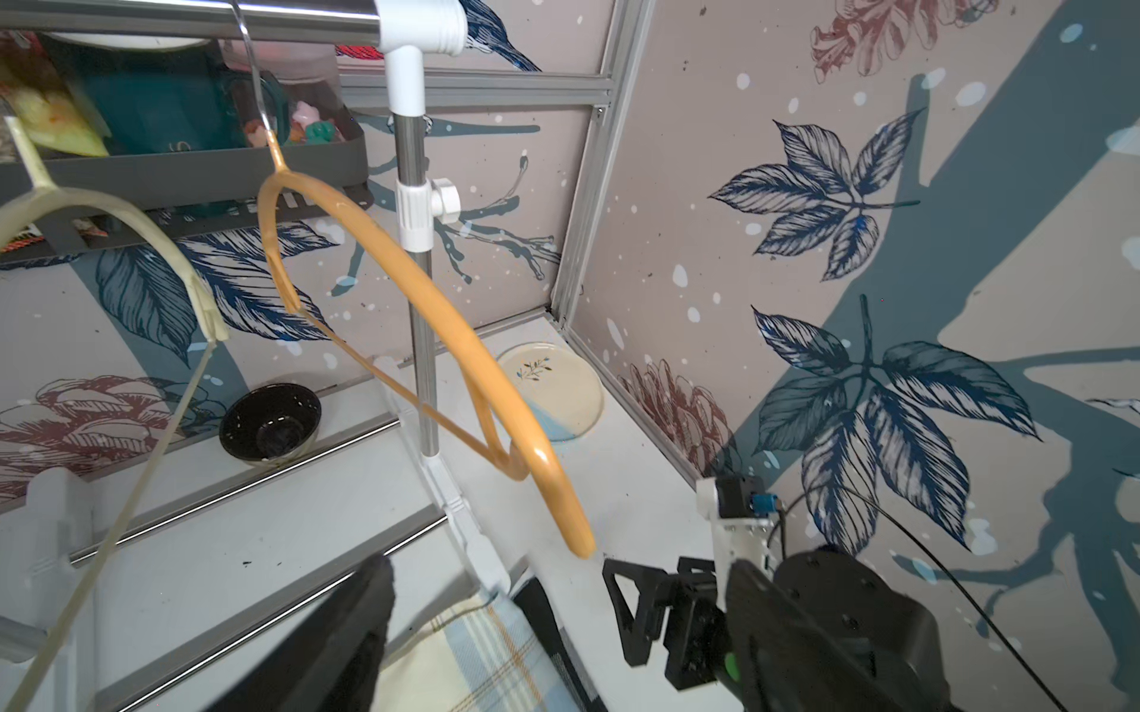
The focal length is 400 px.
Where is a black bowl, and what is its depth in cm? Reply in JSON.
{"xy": [271, 421], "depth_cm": 55.1}
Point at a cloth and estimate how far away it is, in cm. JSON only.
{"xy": [472, 663], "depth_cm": 42.3}
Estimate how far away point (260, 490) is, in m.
0.521
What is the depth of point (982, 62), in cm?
32.7
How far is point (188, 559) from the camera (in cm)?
45.8
